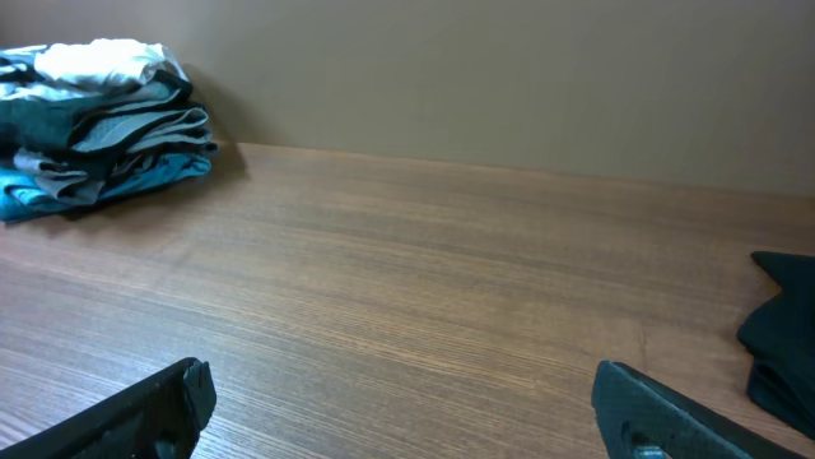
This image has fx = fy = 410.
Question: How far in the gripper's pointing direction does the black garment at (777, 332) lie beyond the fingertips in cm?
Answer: About 18.0 centimetres, forward only.

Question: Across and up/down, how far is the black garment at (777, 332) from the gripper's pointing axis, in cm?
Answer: It's 28.2 centimetres to the right and 12.9 centimetres down in the gripper's frame.

